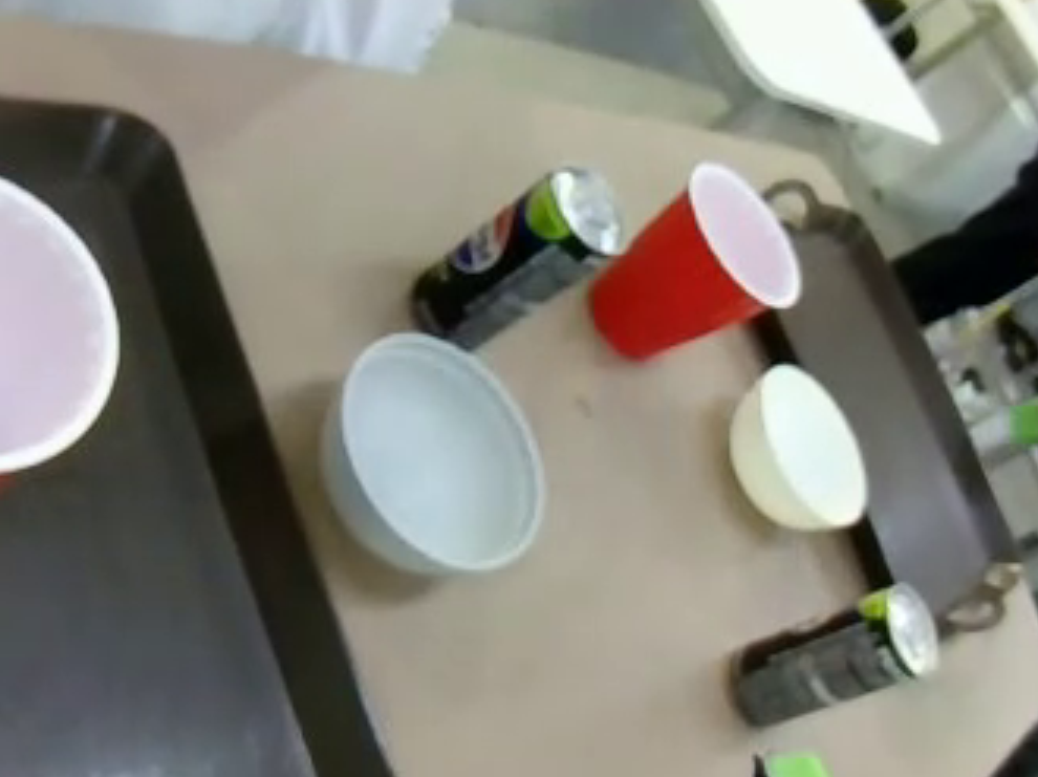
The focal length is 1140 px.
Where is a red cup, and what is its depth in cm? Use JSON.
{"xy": [712, 262], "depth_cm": 63.9}
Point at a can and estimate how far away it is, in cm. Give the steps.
Pixel: (558, 231)
Edges: (488, 223), (546, 297)
Size in the image = √((546 − 488)² + (297 − 223)²) = 94 px
True size ≈ 4.7 cm
Distance = focal length × true size ÷ size in the image = 1140 × 4.7 ÷ 94 = 57.0 cm
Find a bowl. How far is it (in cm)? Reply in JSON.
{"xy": [432, 457], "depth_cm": 54.8}
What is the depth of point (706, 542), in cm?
67.7
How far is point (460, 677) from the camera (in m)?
0.509
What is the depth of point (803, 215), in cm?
99.4
